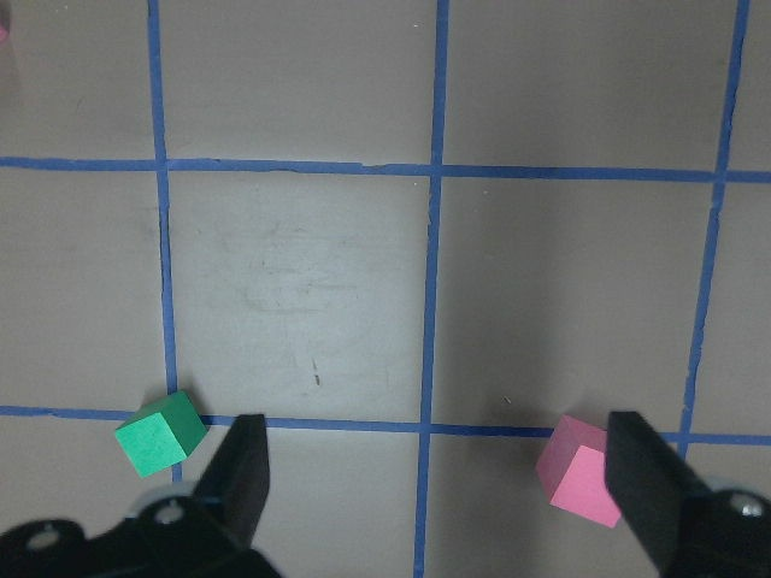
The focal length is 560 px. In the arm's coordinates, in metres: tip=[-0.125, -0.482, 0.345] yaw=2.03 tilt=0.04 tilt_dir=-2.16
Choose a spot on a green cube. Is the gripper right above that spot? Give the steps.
Green cube: at (159, 432)
Going straight down, the gripper lands at: (425, 264)
Offset right in the picture ≈ -0.234 m
Offset up in the picture ≈ -0.139 m
Picture right, in the arm's axes = (cos(yaw), sin(yaw)) = (cos(2.03), sin(2.03)) = (-0.443, 0.896)
Picture up, in the arm's axes = (-sin(yaw), cos(yaw)) = (-0.896, -0.443)
Move = offset right * picture right + offset up * picture up = -0.234 * (-0.443, 0.896) + (-0.139) * (-0.896, -0.443) = (0.228, -0.148) m
Goal = tip + move = (-0.125, -0.482) + (0.228, -0.148) = (0.103, -0.630) m
Distance to move = sqrt(0.228^2 + (-0.148)^2) = 0.272 m
Lined up (within 0.02 m)? 0.272 >= 0.02, so no
